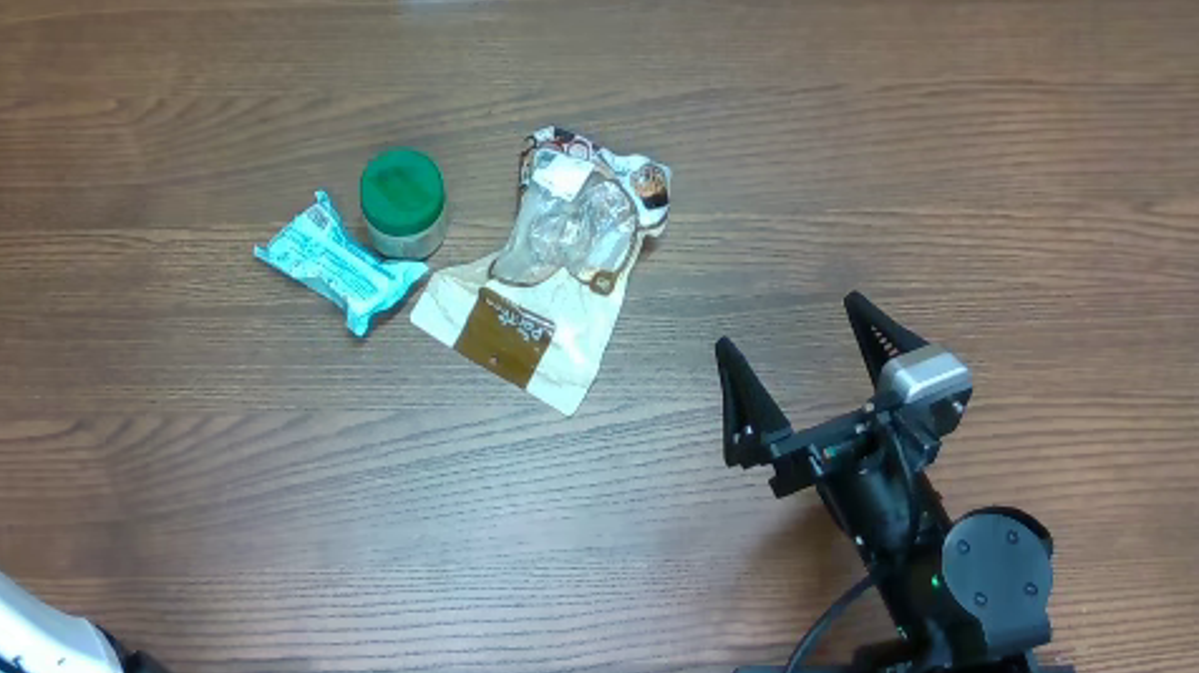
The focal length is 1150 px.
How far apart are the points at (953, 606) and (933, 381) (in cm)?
16.7
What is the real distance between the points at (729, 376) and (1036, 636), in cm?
22.5
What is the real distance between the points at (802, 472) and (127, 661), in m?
0.423
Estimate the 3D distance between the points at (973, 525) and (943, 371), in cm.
13.0
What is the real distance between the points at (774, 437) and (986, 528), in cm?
12.3
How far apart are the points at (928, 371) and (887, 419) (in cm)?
4.9
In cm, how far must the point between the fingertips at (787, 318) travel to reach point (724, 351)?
5.2
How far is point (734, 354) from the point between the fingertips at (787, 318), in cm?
5.3
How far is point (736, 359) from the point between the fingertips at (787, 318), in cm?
5.5
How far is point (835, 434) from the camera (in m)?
0.678
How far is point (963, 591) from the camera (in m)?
0.584
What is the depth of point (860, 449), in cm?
67.7
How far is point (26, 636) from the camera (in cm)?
62.5
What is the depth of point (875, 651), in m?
0.705
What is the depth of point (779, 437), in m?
0.674
